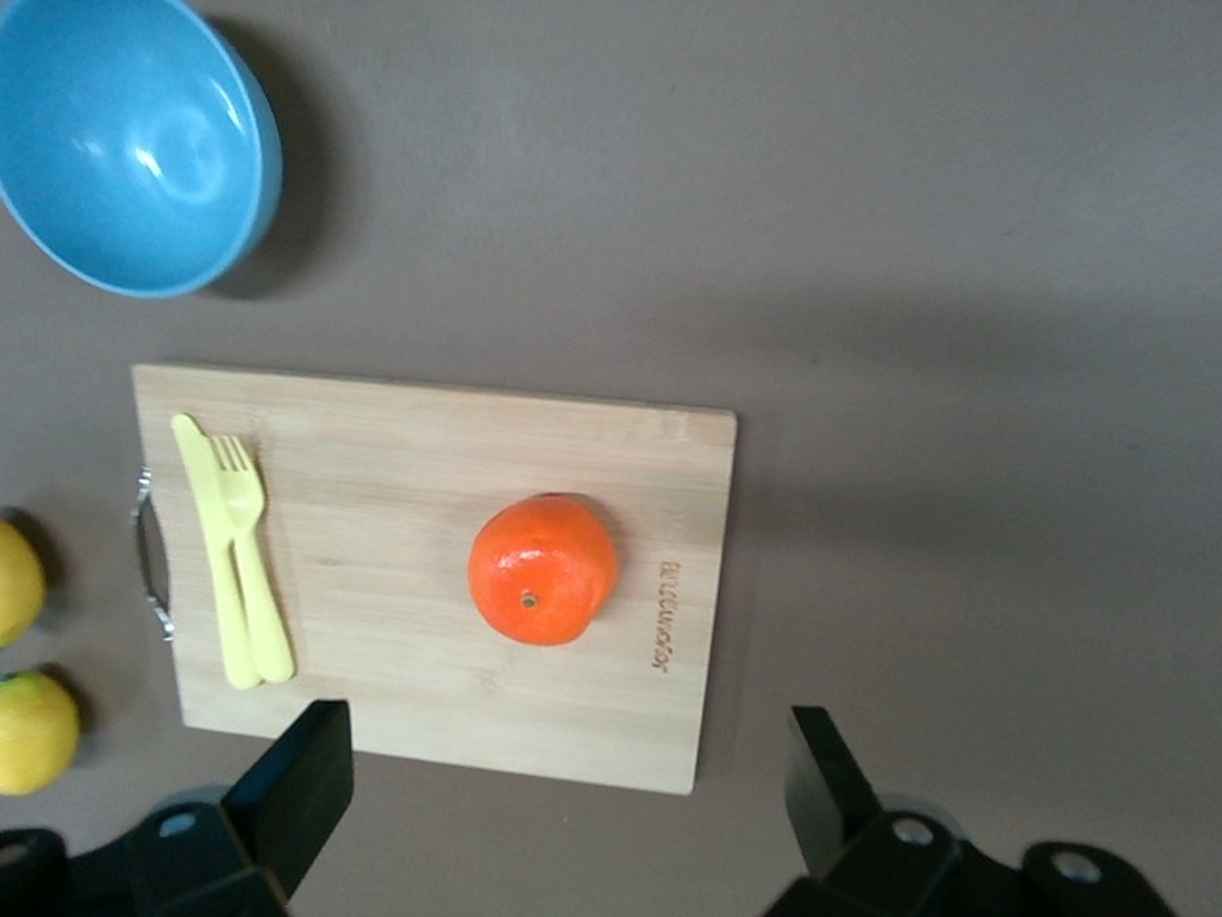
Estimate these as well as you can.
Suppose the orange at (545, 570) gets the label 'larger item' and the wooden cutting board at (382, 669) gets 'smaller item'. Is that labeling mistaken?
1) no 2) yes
2)

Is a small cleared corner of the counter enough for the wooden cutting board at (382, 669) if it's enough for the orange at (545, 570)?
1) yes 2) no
2)

